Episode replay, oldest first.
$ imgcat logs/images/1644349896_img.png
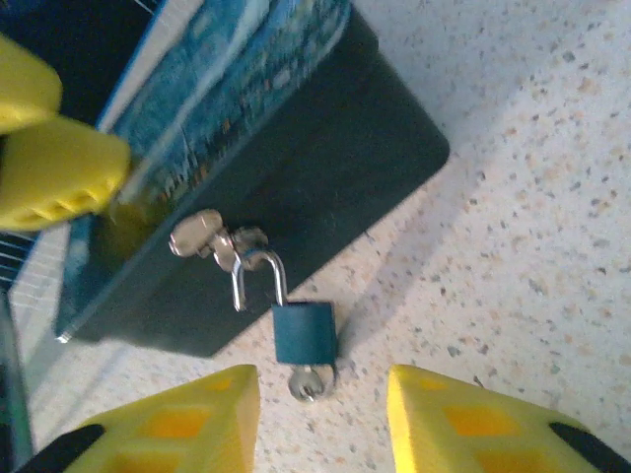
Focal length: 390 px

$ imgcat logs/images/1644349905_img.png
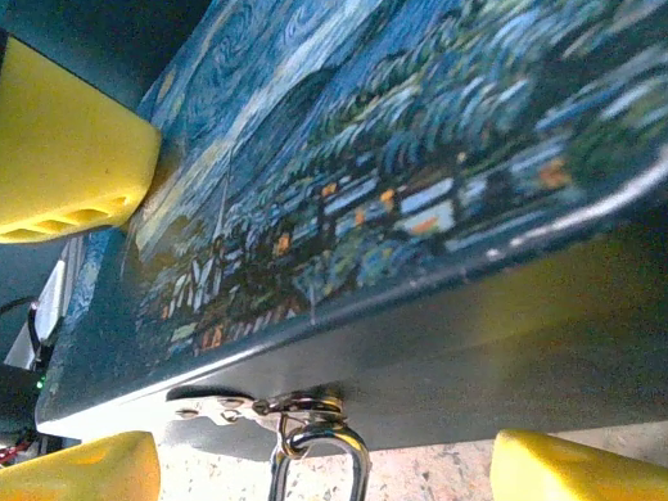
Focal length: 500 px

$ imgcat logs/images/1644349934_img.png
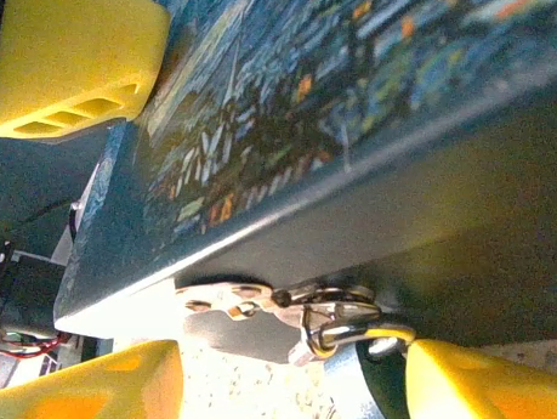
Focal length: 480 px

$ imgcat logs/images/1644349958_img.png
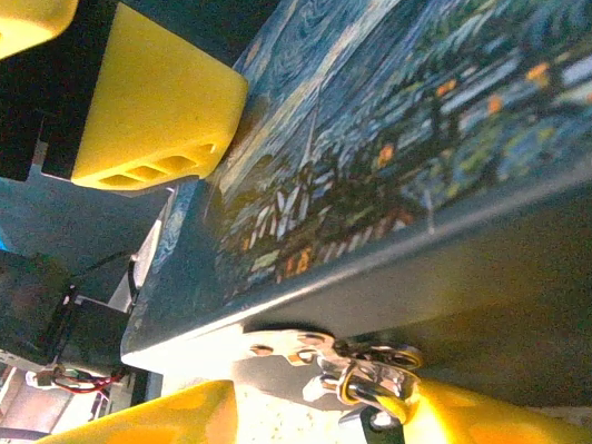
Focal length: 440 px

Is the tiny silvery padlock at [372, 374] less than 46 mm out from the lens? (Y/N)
N
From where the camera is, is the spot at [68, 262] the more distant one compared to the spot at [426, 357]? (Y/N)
Y
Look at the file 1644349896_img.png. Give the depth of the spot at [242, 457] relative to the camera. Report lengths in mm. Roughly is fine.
78 mm
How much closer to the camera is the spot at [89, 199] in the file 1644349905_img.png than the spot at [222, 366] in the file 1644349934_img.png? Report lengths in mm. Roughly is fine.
70 mm
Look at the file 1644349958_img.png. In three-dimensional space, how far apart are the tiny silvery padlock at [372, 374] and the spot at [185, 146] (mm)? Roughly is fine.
73 mm
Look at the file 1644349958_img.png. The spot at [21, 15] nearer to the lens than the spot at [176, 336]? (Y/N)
Y
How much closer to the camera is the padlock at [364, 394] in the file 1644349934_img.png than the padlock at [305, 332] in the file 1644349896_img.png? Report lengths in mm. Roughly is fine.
37 mm
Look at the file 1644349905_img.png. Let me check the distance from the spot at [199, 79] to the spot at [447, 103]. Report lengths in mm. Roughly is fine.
100 mm
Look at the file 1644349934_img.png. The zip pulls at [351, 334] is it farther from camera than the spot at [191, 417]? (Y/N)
N
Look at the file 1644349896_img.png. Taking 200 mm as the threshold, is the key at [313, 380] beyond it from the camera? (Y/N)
N
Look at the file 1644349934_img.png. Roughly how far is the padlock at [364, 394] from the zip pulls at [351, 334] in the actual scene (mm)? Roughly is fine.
26 mm
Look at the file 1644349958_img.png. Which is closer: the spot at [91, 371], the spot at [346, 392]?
the spot at [346, 392]
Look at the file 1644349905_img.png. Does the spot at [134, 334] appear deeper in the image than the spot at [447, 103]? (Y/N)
Y
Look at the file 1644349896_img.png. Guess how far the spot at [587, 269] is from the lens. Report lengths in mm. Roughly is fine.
112 mm
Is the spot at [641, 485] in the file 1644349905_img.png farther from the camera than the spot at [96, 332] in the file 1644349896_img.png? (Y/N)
N
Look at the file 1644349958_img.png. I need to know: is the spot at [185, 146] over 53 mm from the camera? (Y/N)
Y
